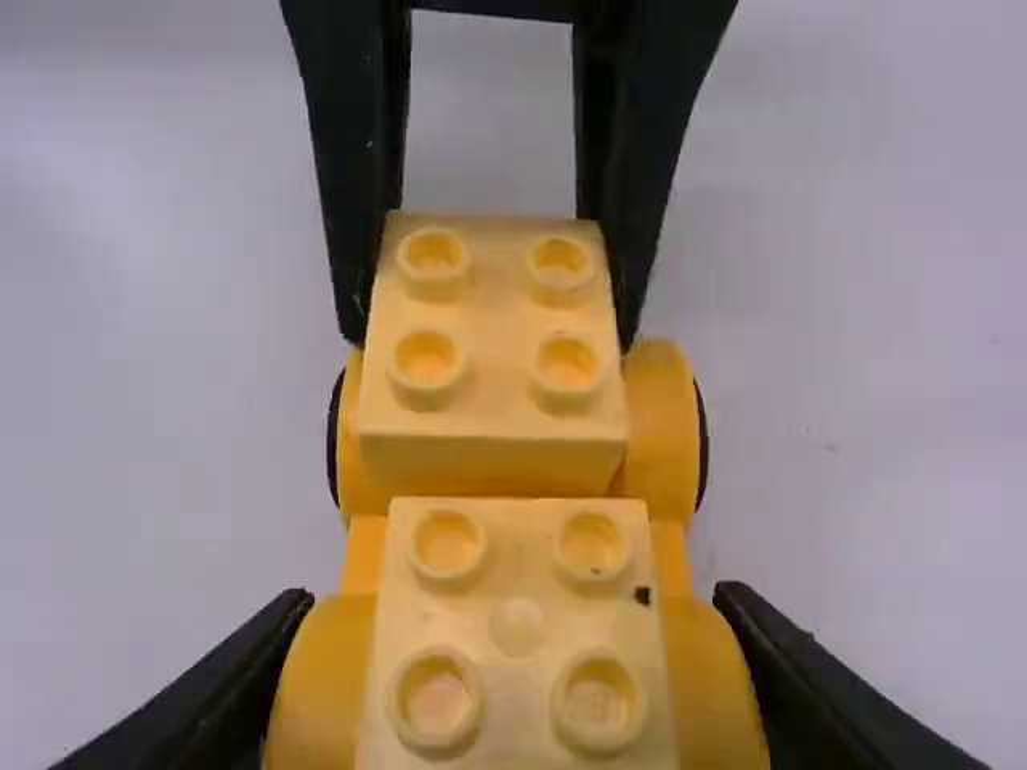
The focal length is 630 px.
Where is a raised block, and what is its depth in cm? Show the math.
Location: (488, 337)
Edge pixels: (365, 353), (620, 353)
Size in pixels = 620 - 365 = 255 px
True size ≈ 3.3 cm
Distance from the camera = focal length * true size / size in pixels = 630 * 3.3 / 255 = 8.2 cm
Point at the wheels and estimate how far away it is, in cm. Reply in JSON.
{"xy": [321, 690], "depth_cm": 6.9}
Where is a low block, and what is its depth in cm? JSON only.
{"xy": [515, 626], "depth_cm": 6.7}
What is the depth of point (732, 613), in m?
0.084
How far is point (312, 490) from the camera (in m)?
0.122
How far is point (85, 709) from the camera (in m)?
0.099
